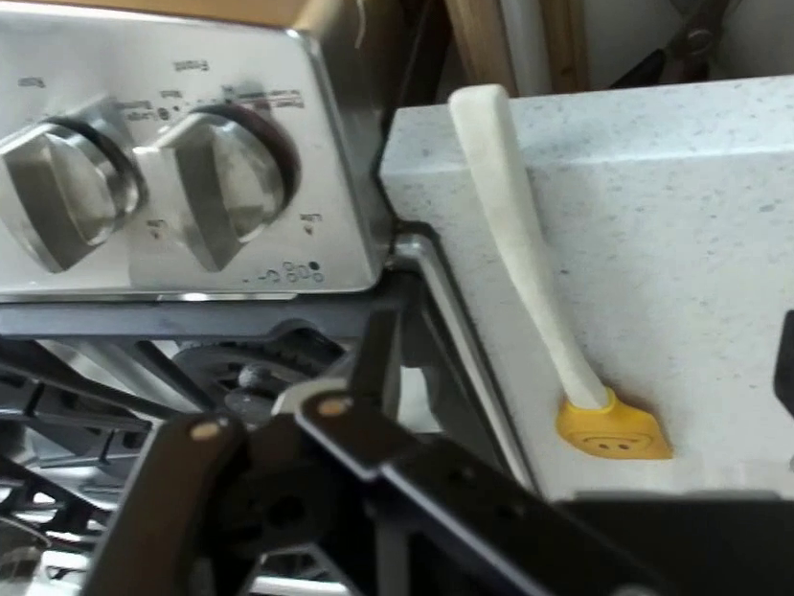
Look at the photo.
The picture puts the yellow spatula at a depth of forty centimetres.
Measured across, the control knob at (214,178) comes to five centimetres.
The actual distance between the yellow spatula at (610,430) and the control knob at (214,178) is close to twenty-seven centimetres.
